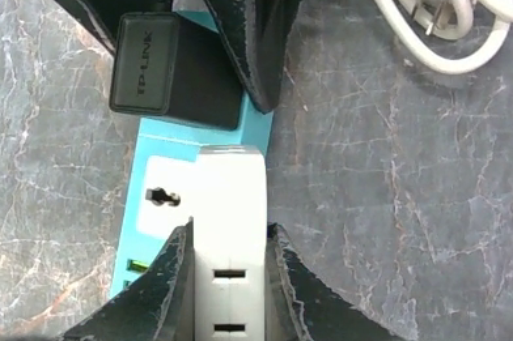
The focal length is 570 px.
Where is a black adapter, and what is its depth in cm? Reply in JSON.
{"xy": [173, 82], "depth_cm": 18.5}
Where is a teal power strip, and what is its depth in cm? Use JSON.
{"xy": [169, 141], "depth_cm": 24.3}
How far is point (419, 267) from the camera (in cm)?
27.5
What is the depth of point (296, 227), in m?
0.278
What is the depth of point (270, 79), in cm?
22.6
